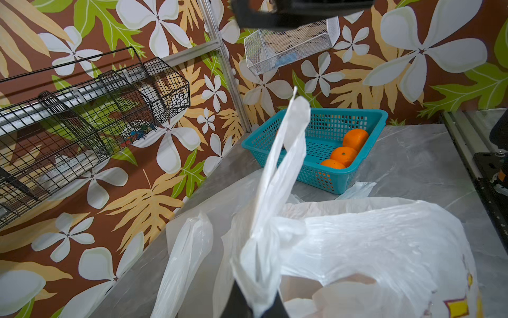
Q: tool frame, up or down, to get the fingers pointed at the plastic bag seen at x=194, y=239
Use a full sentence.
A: In the gripper frame, pointing straight at the plastic bag seen at x=194, y=239 requires the gripper to move down.
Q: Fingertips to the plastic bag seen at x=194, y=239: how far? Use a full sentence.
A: Right now, the plastic bag seen at x=194, y=239 is 22.2 cm from the gripper tips.
